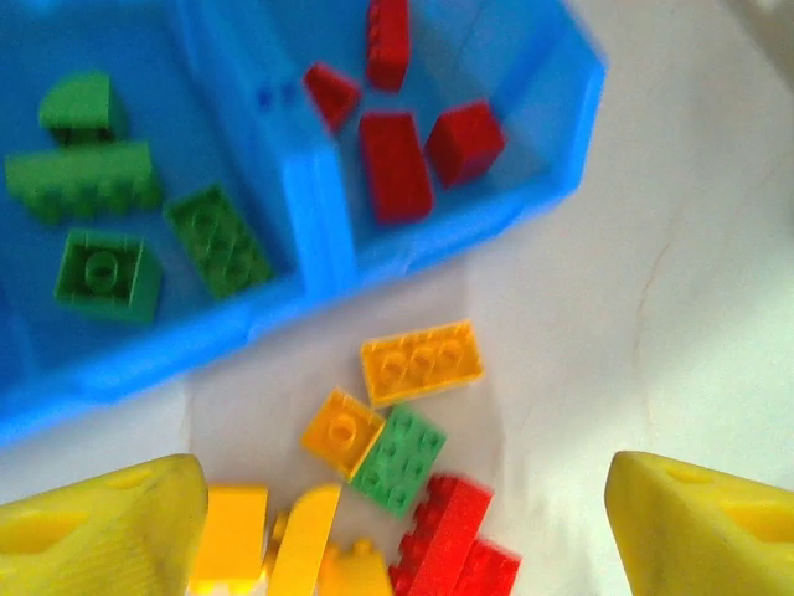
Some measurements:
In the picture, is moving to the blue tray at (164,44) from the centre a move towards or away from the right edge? away from
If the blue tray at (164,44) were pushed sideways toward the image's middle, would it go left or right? right
